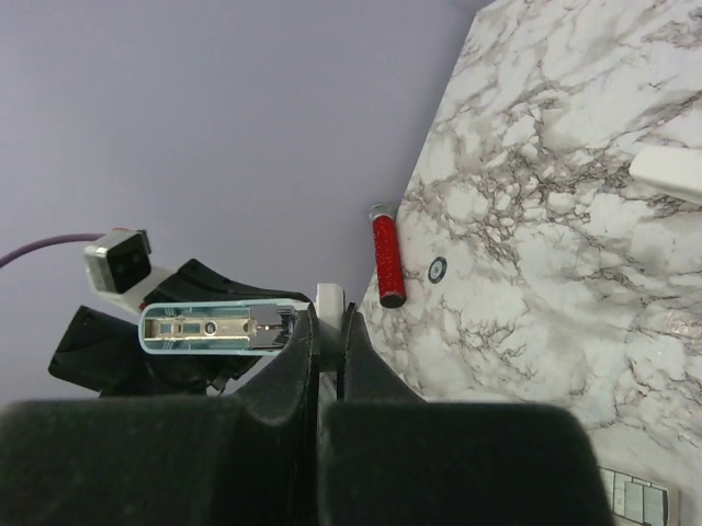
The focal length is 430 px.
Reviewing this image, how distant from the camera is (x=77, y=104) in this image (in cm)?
65.9

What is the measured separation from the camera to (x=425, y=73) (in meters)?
0.805

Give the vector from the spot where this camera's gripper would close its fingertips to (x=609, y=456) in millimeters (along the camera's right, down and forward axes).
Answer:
(197, 124, 170)

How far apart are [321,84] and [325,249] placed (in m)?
0.294

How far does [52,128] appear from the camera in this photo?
655 millimetres

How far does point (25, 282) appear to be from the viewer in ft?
2.193

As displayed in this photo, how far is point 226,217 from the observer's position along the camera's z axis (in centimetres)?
75.5

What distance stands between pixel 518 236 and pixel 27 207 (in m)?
0.722

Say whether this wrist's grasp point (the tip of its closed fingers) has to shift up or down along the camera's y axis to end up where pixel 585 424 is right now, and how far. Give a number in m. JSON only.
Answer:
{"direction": "down", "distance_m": 0.109}

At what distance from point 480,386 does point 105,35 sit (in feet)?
2.400

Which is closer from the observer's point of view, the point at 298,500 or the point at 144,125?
the point at 298,500

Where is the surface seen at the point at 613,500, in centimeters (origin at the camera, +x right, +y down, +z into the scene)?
(18.3, 16.6, 30.0)

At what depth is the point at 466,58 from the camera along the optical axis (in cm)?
75.0

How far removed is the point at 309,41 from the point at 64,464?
32.09 inches

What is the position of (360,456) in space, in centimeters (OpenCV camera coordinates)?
(0.0, 1.4, 3.1)

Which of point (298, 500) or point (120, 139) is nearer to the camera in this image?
point (298, 500)

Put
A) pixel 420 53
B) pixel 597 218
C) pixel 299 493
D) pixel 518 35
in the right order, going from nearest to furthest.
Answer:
pixel 299 493, pixel 597 218, pixel 518 35, pixel 420 53

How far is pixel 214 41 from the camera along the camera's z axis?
2.283ft

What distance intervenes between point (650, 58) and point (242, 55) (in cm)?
58.1

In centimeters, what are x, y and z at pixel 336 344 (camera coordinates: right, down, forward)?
(-0.5, 2.1, 11.7)

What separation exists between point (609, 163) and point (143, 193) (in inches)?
26.24

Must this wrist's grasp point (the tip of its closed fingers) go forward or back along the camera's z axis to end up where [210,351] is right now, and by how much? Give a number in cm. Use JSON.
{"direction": "forward", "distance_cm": 8.1}

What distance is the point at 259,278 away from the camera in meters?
0.791

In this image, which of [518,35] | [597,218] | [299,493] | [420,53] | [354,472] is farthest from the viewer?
[420,53]

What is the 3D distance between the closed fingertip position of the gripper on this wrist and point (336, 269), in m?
0.680

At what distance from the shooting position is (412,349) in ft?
1.996

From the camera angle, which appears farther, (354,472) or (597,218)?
(597,218)
